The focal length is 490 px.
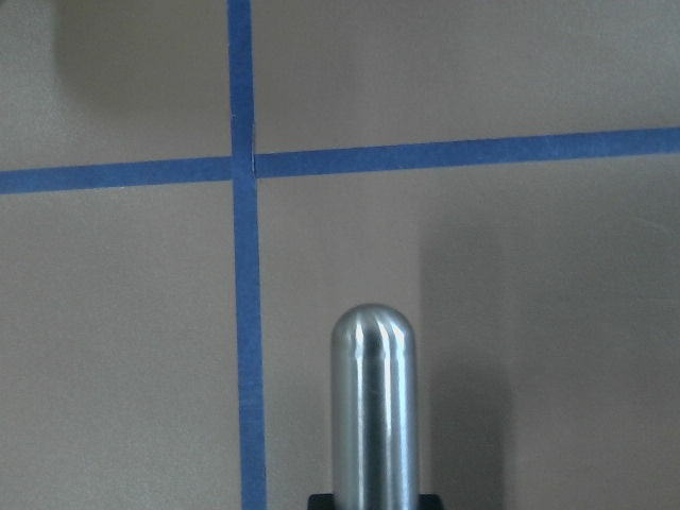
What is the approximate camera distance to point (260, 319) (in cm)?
19.6

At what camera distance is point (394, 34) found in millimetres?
196

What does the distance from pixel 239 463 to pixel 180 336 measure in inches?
2.19

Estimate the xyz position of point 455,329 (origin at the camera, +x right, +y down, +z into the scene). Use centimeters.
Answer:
(4.4, 2.8, 18.9)

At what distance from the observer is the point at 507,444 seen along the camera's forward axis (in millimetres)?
185

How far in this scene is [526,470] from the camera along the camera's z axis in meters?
0.18

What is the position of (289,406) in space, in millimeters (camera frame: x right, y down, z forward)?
(-20, 58, 193)

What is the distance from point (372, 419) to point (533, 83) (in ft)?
0.46

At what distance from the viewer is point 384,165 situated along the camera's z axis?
194 mm

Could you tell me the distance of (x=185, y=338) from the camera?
199mm

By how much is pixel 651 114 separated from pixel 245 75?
0.16 meters

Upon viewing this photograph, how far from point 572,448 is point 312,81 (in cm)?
17.2

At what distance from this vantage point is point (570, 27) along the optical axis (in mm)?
190

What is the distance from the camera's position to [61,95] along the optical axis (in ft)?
0.68

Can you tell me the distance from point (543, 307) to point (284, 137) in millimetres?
120

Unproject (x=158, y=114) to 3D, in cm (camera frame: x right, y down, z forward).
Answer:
(-7.5, -5.9, 20.4)

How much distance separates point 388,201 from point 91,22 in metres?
0.15

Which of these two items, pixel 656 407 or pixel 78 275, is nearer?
pixel 656 407

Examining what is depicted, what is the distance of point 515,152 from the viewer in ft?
0.62

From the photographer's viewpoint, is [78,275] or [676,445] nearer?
[676,445]

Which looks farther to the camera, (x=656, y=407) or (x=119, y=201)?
(x=119, y=201)
